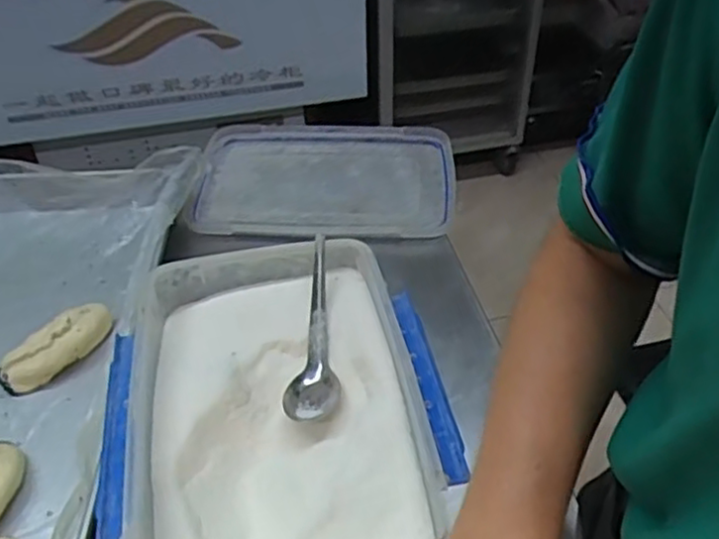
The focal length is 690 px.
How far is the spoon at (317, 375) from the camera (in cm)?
57.5
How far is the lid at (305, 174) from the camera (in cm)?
86.6
